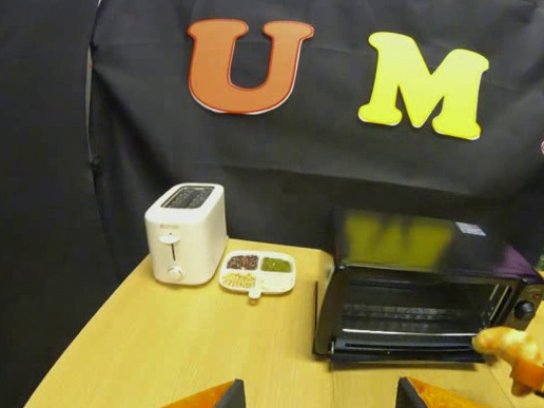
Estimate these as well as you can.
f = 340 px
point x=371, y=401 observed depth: 351 mm
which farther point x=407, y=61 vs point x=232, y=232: point x=232, y=232
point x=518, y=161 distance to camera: 721 mm
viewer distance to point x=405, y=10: 657 mm
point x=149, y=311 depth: 524 mm
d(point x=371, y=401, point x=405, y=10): 918 mm
